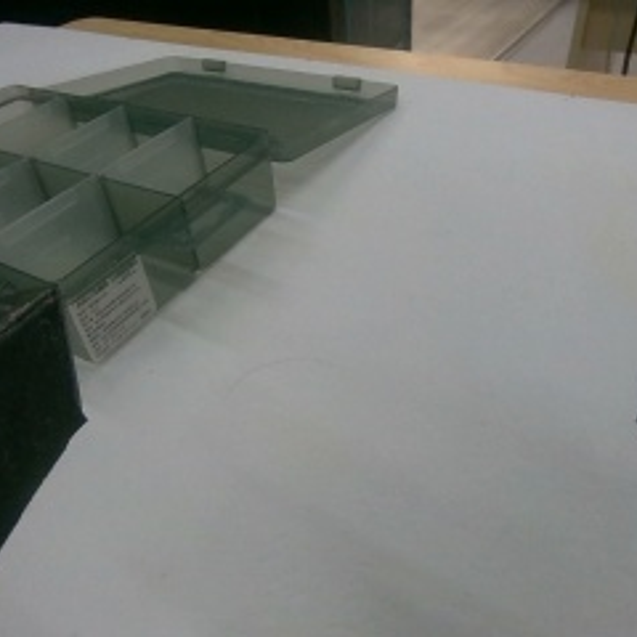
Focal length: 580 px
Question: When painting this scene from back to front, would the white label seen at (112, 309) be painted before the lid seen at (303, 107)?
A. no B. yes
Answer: A

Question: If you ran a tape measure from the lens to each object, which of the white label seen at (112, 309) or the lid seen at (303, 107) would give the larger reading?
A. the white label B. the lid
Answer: B

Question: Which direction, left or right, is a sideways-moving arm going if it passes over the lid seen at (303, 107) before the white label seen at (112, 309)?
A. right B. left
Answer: B

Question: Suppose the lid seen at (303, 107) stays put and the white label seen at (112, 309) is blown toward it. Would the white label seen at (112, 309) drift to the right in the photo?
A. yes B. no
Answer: A

